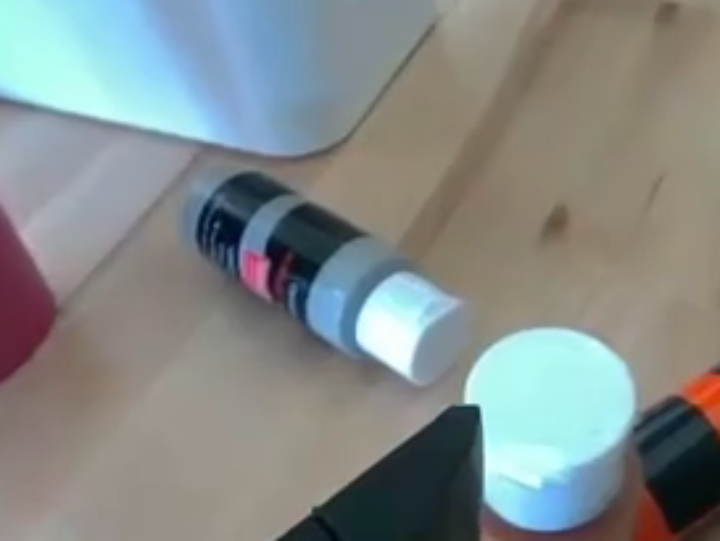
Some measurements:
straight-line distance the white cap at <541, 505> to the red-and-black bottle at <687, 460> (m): 0.075
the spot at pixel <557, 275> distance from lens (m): 0.276
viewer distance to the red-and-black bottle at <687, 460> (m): 0.188
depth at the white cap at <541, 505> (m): 0.130
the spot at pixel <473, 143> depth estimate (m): 0.328
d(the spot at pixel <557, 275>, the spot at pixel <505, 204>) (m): 0.039
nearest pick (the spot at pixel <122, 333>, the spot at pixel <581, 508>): spot at pixel <581, 508>
